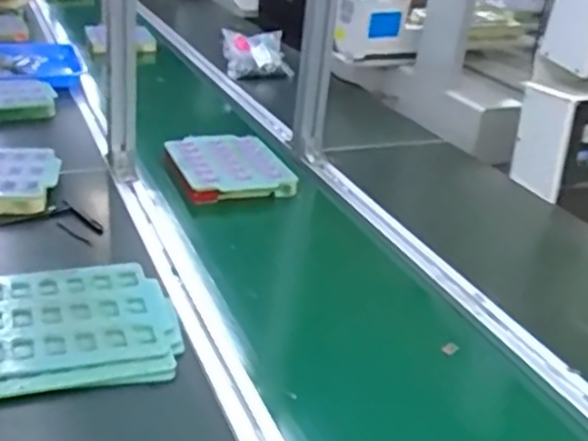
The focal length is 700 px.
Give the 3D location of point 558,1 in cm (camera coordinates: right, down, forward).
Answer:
(41.3, -34.6, 114.3)

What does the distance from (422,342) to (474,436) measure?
182 mm

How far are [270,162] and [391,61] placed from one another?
0.604 meters

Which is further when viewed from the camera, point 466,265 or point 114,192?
point 466,265

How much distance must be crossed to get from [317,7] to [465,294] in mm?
544

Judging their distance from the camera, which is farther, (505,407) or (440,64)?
(440,64)

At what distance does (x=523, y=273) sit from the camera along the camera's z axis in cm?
121.9

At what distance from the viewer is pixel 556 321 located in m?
1.209

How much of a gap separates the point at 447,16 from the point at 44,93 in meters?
0.864

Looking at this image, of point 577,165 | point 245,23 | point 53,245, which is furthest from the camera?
point 245,23

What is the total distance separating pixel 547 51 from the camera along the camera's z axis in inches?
45.90

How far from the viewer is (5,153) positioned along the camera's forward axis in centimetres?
106.9

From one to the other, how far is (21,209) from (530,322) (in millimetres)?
836

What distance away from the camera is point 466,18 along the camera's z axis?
1446 mm

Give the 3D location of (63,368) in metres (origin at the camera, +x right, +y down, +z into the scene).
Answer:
(-0.236, 0.152, 0.698)

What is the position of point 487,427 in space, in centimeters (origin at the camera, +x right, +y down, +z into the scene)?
(31.8, 34.4, 123.0)

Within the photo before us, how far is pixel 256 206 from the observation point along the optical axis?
1.161 metres

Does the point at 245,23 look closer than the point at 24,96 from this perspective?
No

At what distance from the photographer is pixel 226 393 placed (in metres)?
0.712

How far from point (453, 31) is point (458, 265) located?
0.513m

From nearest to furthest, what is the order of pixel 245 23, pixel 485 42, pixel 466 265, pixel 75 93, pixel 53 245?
pixel 53 245 < pixel 466 265 < pixel 75 93 < pixel 485 42 < pixel 245 23

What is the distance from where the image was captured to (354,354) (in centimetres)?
138.0

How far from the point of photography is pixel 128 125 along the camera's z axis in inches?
43.96
